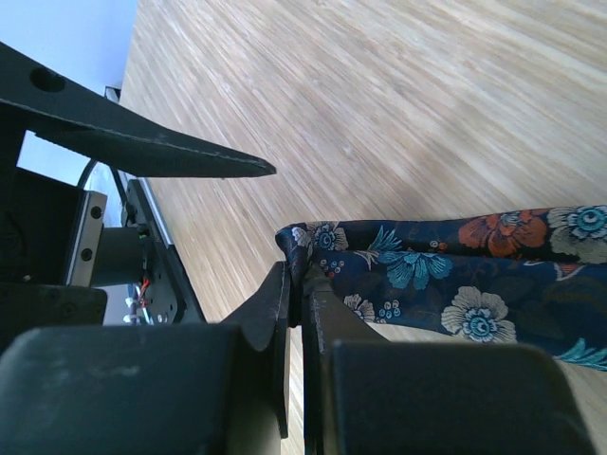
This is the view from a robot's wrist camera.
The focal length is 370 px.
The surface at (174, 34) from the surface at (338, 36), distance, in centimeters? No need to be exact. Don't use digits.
Twenty-four centimetres
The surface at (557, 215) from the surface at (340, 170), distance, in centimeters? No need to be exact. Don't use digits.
Ten centimetres
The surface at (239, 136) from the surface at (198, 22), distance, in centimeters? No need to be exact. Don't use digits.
Thirteen centimetres
